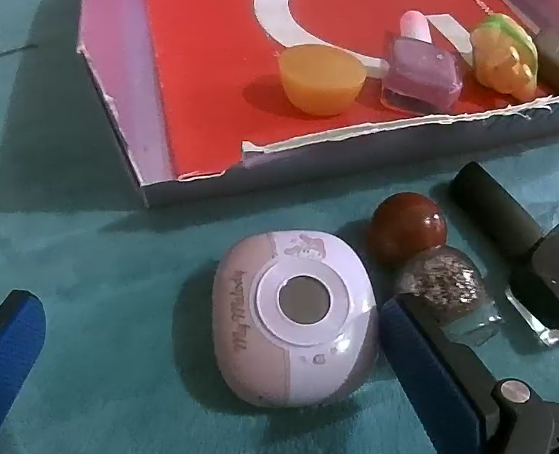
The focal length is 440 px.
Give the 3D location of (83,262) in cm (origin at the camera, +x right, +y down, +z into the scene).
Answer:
(-6.4, 1.3, 13.5)

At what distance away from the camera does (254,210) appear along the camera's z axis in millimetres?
152

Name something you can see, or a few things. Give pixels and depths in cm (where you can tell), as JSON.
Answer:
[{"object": "yellow-green toy", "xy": [506, 53], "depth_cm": 18.0}, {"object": "glitter polish bottle", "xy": [452, 294], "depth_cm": 11.6}, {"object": "shallow cardboard box", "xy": [114, 35]}, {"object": "purple bottle", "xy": [418, 70], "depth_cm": 17.5}, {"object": "reddish-brown ball", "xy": [407, 230], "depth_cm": 12.9}, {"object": "orange cup", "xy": [321, 79], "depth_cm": 16.4}]

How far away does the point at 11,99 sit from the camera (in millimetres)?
174

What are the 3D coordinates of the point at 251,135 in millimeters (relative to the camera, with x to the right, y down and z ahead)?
(-11, -35, 167)

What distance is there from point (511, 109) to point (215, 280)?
118 mm

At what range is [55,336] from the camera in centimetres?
12.0

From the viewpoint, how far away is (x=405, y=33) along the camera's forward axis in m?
0.205

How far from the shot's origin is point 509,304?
0.142 m

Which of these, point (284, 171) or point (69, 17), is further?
point (69, 17)

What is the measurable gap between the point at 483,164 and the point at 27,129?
0.200 metres

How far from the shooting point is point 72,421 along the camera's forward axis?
0.107 m

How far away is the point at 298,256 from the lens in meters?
0.119

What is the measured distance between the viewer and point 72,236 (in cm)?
13.9

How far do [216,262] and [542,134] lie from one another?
0.542 feet

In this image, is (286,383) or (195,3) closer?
(286,383)

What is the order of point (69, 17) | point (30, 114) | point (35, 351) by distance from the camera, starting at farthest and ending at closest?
point (69, 17) → point (30, 114) → point (35, 351)

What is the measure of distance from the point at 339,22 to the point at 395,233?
152 mm
